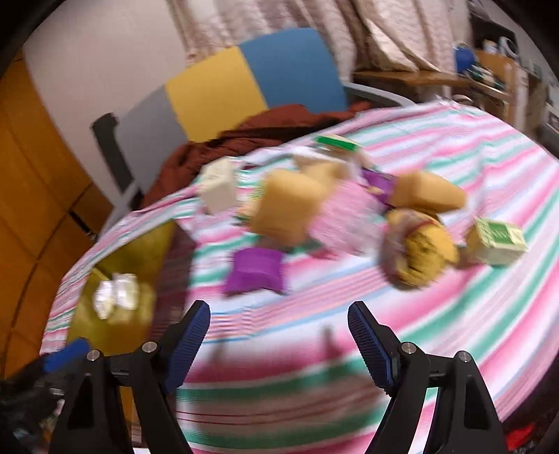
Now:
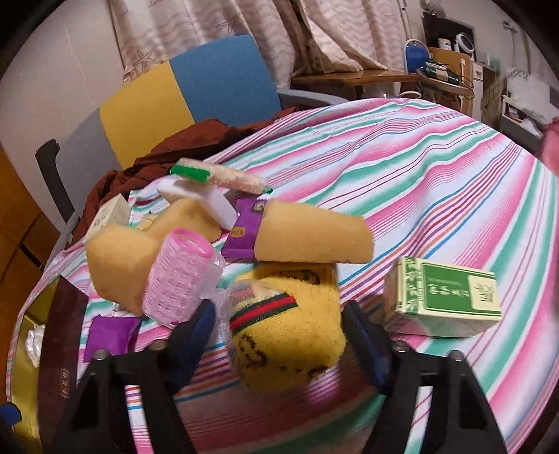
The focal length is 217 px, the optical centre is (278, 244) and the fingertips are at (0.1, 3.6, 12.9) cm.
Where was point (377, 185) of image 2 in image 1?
[450, 175]
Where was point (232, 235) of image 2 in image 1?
[370, 192]
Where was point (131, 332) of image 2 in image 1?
[281, 261]
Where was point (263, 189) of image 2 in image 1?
[372, 166]
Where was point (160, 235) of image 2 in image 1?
[323, 182]
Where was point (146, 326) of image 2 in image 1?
[292, 257]
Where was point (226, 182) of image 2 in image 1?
[358, 154]
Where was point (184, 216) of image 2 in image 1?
[330, 174]
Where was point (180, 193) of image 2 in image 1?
[321, 157]
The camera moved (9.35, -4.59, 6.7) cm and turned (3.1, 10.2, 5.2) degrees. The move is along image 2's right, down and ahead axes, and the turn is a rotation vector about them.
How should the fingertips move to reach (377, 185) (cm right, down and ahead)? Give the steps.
In image 1: (450, 175)
Lens distortion: too large to triangulate
Estimated depth ≈ 20.1 cm
Right of the camera ≈ 10.3 cm
Down from the camera ≈ -6.1 cm
From the fingertips = (right, down, depth) - fingertips = (10.3, -6.1, 20.1) - (0.1, 3.6, 12.9) = (10.2, -9.7, 7.2) cm
Would the fingertips close on that exact spot? no
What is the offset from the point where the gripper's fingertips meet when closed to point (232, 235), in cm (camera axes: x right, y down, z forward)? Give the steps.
In image 1: (370, 192)
Lens distortion: too large to triangulate
Estimated depth ≈ 17.2 cm
Right of the camera = (x - centre x) × depth / focal length = (232 - 278) × 17.2 / 217 = -3.6 cm
Down from the camera = (y - centre y) × depth / focal length = (235 - 244) × 17.2 / 217 = -0.7 cm
From the fingertips = (right, down, depth) - fingertips = (-3.6, -0.7, 17.2) - (0.1, 3.6, 12.9) = (-3.7, -4.3, 4.3) cm
Would the fingertips close on that exact spot? no
